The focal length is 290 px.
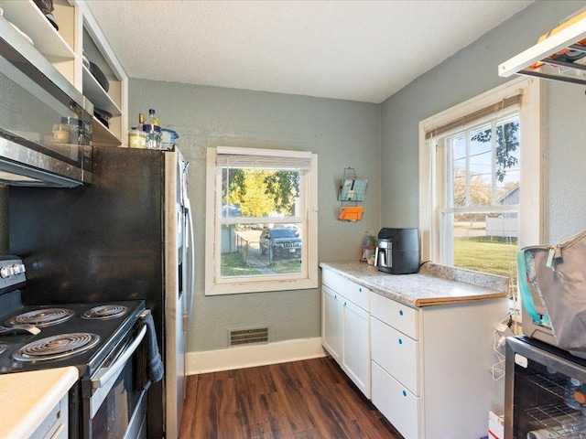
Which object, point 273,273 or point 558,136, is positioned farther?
point 273,273

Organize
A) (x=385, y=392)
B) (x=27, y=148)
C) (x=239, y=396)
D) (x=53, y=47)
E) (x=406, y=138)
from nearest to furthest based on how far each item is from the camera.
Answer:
(x=27, y=148), (x=53, y=47), (x=385, y=392), (x=239, y=396), (x=406, y=138)

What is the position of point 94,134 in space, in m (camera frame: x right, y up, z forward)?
(-1.39, 0.59, 2.02)

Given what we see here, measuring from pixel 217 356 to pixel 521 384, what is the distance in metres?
2.17

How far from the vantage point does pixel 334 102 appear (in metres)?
2.86

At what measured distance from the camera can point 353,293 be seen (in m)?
2.15

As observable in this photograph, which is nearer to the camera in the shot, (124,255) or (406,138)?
(124,255)

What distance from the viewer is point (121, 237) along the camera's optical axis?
1.53 m

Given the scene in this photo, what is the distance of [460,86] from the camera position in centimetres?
201

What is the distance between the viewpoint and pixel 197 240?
8.32 ft

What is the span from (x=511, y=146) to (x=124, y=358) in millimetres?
2230

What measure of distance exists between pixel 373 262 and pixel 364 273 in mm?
410

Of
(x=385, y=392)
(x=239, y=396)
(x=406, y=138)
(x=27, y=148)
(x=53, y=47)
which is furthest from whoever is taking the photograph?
(x=406, y=138)

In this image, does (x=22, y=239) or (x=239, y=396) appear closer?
(x=22, y=239)

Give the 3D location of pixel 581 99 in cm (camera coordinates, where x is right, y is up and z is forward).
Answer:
(134, 56, 134)

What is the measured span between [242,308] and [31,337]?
1.67 meters

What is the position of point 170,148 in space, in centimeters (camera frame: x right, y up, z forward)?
(-74, 43, 174)

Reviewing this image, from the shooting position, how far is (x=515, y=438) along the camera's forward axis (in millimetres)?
1155

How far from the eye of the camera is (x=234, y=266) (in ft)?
8.82

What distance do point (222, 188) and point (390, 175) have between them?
161 centimetres

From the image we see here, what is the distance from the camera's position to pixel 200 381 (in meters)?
2.37

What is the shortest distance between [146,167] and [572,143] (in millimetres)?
2158

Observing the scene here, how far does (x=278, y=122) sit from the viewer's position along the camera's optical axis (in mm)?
2721
